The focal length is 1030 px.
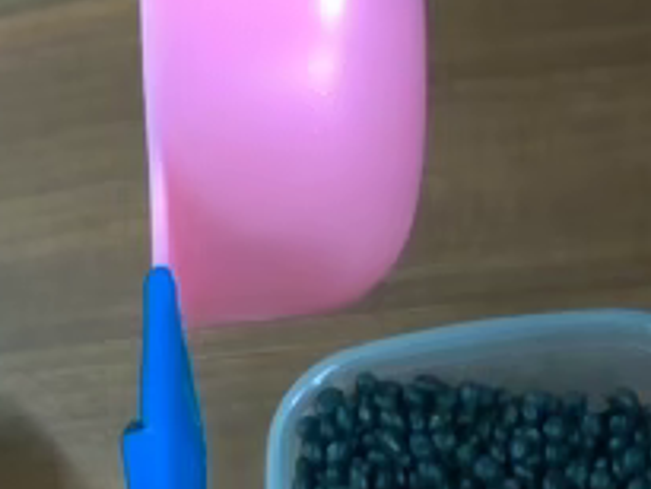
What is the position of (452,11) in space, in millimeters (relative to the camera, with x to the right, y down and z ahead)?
(62, -119, 553)

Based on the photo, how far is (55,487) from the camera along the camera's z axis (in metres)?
0.445

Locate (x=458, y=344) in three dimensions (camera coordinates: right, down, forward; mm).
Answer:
(46, 36, 373)

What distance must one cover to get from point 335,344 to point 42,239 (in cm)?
16.6

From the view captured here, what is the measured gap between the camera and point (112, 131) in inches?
21.59

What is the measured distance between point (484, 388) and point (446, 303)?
83 millimetres

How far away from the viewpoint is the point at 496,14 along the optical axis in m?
0.547

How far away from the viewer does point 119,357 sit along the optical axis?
475mm

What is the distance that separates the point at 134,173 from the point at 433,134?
152 mm

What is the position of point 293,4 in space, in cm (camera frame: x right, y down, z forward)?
(-0.4, -2.7, 11.9)

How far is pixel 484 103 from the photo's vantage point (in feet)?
1.704

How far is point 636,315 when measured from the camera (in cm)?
36.5

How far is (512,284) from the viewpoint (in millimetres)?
465

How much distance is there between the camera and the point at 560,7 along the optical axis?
54.3cm

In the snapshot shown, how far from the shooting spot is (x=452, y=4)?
0.556m
